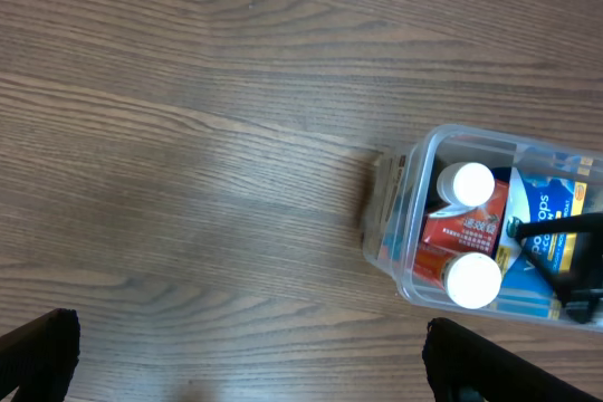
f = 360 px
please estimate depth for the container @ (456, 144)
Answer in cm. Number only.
26.8

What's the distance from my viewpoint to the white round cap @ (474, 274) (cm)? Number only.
21.7

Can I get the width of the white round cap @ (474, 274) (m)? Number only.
0.034

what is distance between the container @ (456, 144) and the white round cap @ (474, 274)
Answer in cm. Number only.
10.2

